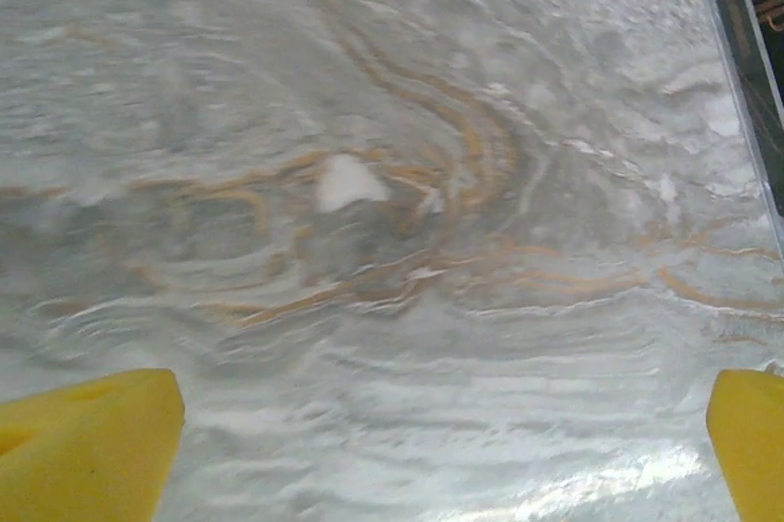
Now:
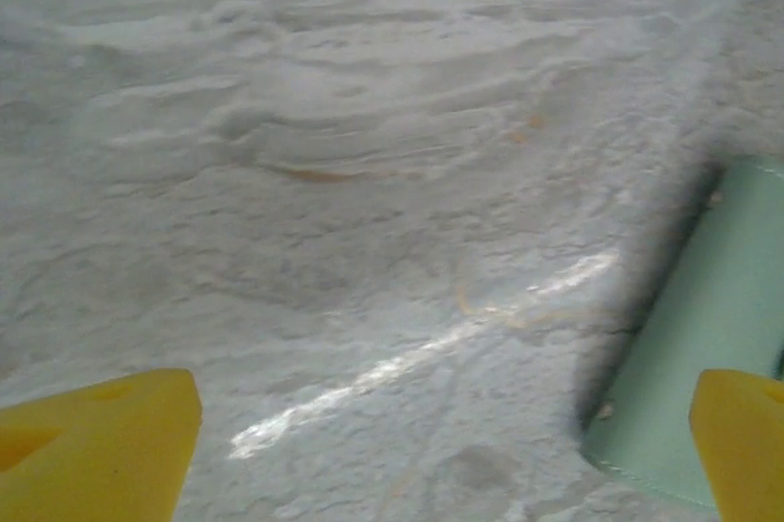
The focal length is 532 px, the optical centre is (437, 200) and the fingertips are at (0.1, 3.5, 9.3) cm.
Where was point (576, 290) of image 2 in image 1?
out of view
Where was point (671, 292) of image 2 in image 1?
out of view
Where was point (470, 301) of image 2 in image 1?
out of view
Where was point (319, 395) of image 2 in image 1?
out of view
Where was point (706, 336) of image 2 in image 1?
out of view
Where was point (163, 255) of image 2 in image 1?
out of view
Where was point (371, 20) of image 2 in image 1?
[427, 426]
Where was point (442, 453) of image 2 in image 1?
out of view
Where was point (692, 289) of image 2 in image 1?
out of view
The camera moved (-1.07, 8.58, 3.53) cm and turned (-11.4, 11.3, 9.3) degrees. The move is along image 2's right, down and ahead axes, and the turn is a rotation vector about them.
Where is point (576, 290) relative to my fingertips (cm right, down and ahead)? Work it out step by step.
In image 1: out of view, so can't triangulate
Estimated depth: about 16.3 cm
Right of the camera = (x - centre x) * depth / focal length = (576 - 437) * 16.3 / 532 = 4.3 cm
Down from the camera = (y - centre y) * depth / focal length = (290 - 200) * 16.3 / 532 = 2.8 cm
From the fingertips = (right, down, depth) - fingertips = (4.3, 2.8, 16.3) - (0.1, 3.5, 9.3) = (4.2, -0.7, 7.0) cm
Between the fingers? no
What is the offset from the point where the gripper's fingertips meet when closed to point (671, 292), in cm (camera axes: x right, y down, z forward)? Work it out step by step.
In image 1: out of view, so can't triangulate
Estimated depth: about 15.9 cm
Right of the camera = (x - centre x) * depth / focal length = (671 - 437) * 15.9 / 532 = 7.0 cm
Down from the camera = (y - centre y) * depth / focal length = (292 - 200) * 15.9 / 532 = 2.7 cm
From the fingertips = (right, down, depth) - fingertips = (7.0, 2.7, 15.9) - (0.1, 3.5, 9.3) = (6.9, -0.8, 6.6) cm
Between the fingers? no
